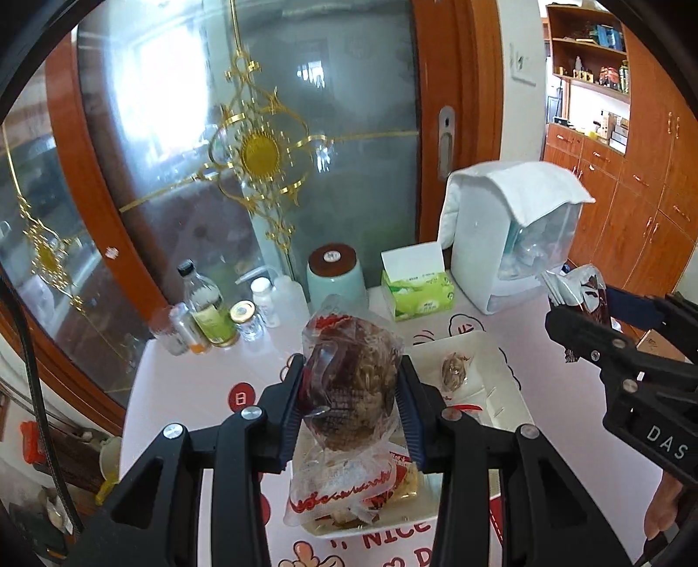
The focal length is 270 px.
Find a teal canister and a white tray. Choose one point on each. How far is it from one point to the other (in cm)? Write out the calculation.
Teal canister: pixel (333, 264), depth ≈ 45.6 cm
White tray: pixel (490, 386), depth ≈ 36.5 cm
Difference across the image ≈ 32.0 cm
Depth difference = 45.6 - 36.5 = 9.1 cm
Straight-line distance = sqrt(difference across the image^2 + depth difference^2) = sqrt(32.0^2 + 9.1^2) = 33.3 cm
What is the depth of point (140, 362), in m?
0.49
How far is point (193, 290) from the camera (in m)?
0.42
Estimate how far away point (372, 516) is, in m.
0.24
